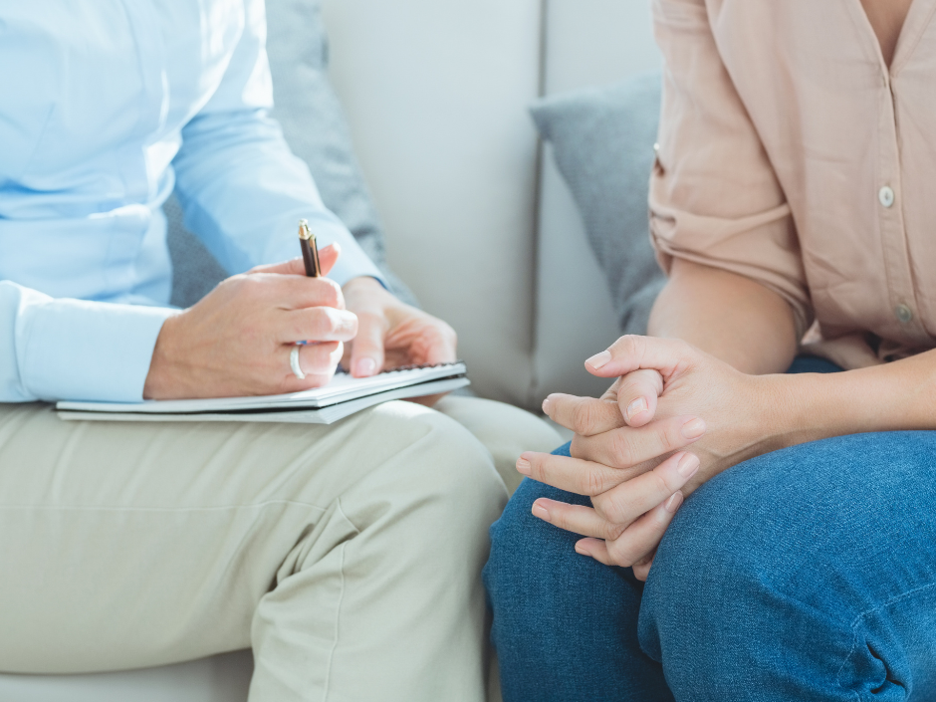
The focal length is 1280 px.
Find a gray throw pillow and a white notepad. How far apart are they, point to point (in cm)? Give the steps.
Gray throw pillow: pixel (612, 182), depth ≈ 126.0 cm
White notepad: pixel (289, 403), depth ≈ 82.7 cm
Offset in the image plane ≈ 32.6 cm
Depth offset = 126.0 − 82.7 = 43.3 cm
Total distance = √(offset in the image plane² + depth offset²) = √(32.6² + 43.3²) = 54.2 cm
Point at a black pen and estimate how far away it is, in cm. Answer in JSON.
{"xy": [309, 250], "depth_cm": 88.0}
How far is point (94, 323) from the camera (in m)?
0.90
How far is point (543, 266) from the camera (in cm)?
139.8
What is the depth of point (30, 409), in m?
0.92
